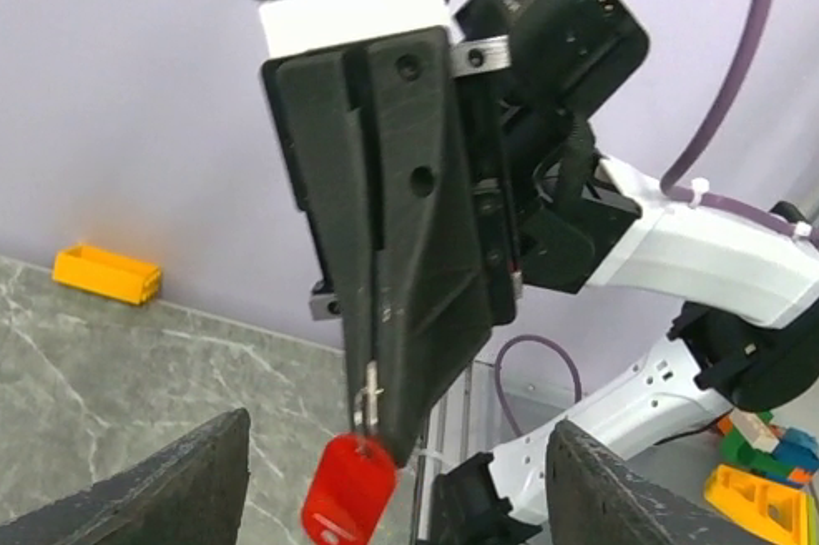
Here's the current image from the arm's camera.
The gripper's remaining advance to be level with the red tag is 14 millimeters.
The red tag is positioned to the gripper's left.
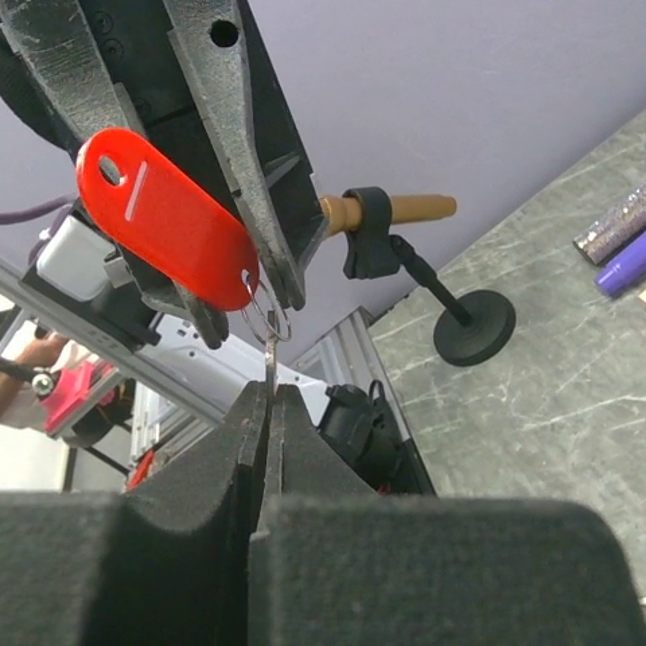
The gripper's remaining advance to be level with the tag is 28 millimeters.
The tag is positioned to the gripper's left.
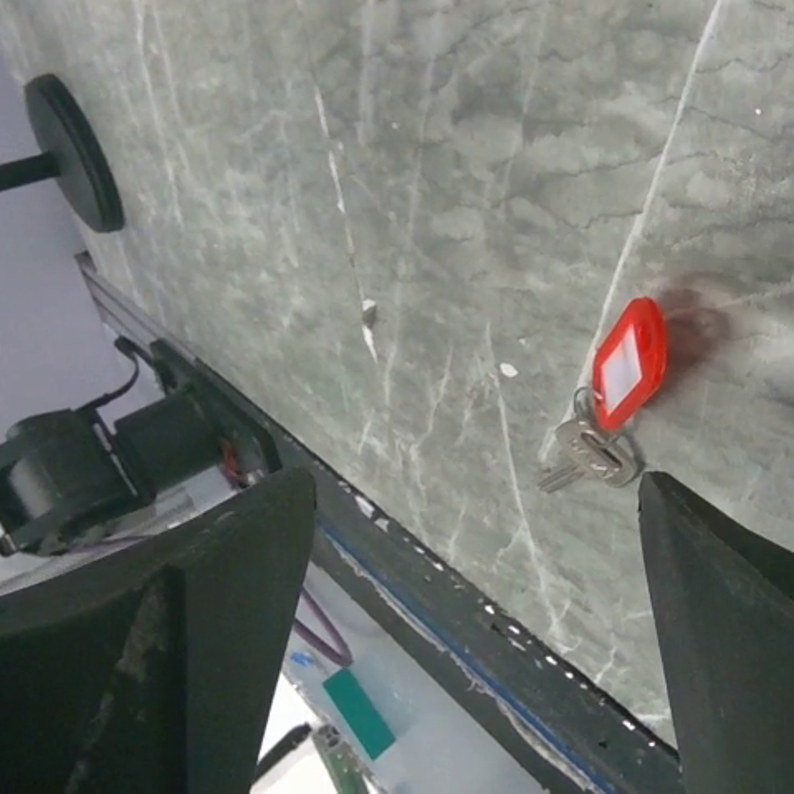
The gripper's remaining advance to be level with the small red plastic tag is 31 millimeters.
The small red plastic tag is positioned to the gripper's right.
